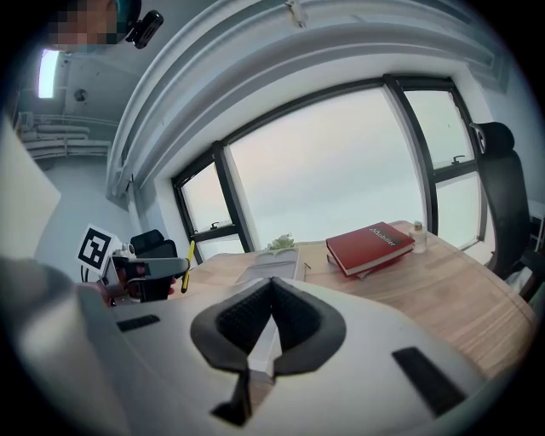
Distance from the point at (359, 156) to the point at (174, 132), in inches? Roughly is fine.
64

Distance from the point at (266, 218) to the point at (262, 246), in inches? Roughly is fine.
12

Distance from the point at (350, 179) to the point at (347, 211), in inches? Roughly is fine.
10

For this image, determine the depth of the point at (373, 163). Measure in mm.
766

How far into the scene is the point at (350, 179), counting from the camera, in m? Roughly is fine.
0.85

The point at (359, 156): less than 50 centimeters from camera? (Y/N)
N

